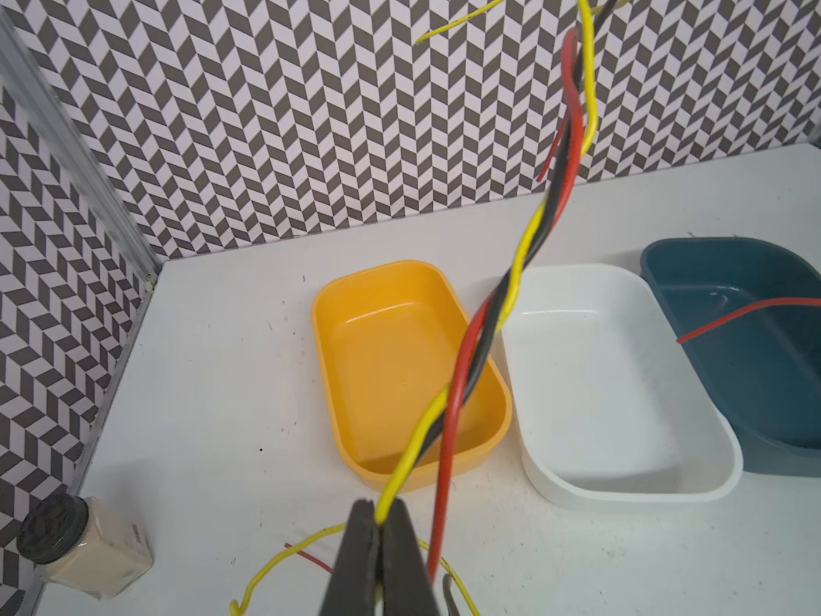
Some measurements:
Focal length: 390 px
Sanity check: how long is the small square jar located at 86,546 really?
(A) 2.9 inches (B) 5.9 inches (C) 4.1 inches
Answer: (C) 4.1 inches
